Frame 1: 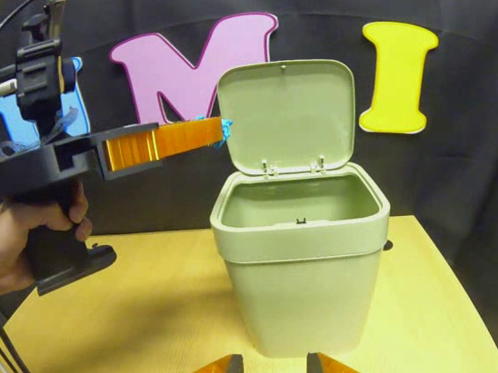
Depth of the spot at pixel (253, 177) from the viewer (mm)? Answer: ~481 mm
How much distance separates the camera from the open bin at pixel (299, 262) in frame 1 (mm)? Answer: ~300 mm
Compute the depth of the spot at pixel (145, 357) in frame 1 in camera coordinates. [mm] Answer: ~401 mm
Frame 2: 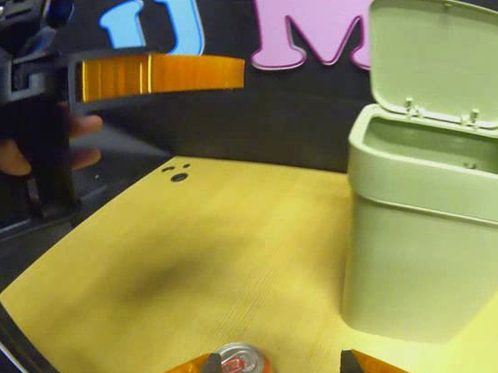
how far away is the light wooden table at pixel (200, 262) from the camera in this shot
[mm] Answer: ~492 mm
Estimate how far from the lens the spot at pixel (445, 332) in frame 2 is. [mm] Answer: ~255 mm
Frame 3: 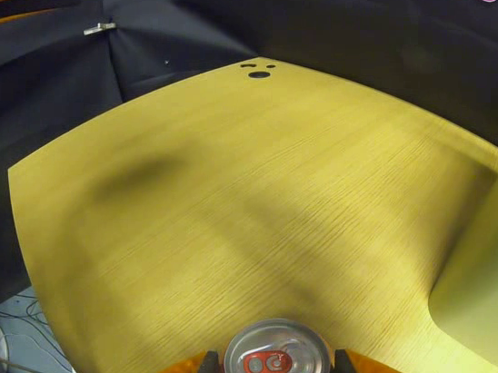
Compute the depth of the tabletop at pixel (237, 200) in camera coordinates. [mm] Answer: ~342 mm
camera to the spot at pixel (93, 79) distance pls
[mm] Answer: ~751 mm
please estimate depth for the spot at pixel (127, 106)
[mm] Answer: ~603 mm
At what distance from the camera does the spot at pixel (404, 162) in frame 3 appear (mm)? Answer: ~391 mm
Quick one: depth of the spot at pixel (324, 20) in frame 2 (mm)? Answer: ~457 mm
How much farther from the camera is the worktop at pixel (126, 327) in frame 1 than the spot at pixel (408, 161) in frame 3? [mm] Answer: 90 mm
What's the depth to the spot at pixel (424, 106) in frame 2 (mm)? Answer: ~328 mm
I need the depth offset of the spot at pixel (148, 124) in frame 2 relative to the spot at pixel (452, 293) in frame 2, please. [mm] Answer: ~670 mm
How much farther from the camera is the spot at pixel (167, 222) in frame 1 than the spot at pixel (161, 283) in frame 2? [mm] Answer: 406 mm
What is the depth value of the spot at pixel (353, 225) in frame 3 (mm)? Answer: ~301 mm
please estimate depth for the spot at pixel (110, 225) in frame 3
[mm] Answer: ~319 mm
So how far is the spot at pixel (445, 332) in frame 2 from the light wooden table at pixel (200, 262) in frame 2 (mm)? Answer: ~400 mm
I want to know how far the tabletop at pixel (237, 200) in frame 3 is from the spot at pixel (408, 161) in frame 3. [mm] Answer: ~259 mm
